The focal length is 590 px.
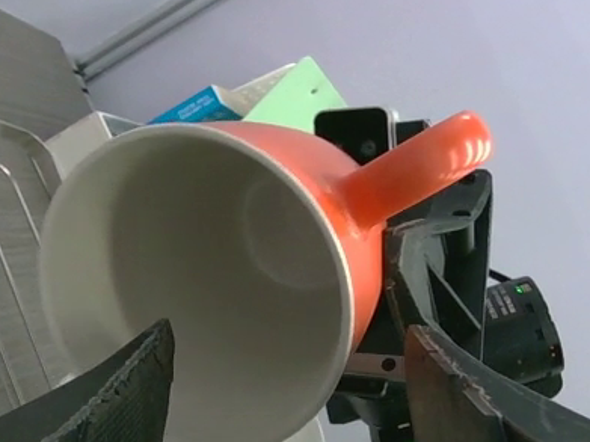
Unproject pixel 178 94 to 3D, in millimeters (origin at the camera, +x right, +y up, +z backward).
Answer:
(-167, 182, -873)

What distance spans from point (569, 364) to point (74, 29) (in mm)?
784

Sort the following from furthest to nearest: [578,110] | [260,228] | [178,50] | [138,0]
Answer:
[178,50] → [138,0] → [578,110] → [260,228]

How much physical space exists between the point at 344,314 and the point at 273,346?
49 mm

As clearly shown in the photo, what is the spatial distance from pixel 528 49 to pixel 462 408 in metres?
0.761

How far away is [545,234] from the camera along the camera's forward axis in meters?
0.744

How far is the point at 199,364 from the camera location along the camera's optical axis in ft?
0.543

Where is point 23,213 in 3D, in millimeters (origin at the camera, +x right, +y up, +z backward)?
(-255, 6, -561)

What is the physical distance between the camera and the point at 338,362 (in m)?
0.132

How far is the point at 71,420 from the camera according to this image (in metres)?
0.084

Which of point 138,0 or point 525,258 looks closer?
point 525,258

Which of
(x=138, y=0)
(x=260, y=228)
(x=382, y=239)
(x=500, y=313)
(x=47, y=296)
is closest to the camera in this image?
(x=47, y=296)

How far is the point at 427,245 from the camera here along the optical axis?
0.683ft

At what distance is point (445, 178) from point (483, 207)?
0.127 metres

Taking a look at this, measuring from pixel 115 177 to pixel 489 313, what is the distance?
22.5 cm

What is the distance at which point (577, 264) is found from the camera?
73.3cm

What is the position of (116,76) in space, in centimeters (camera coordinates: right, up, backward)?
(-26.3, 21.3, -89.7)

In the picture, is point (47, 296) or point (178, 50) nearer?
point (47, 296)

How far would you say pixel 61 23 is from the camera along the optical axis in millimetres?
787

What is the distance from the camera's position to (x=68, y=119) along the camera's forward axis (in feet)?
2.404

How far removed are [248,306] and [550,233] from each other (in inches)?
25.68

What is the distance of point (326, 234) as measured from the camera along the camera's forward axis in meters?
0.123

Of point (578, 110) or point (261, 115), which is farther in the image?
point (578, 110)
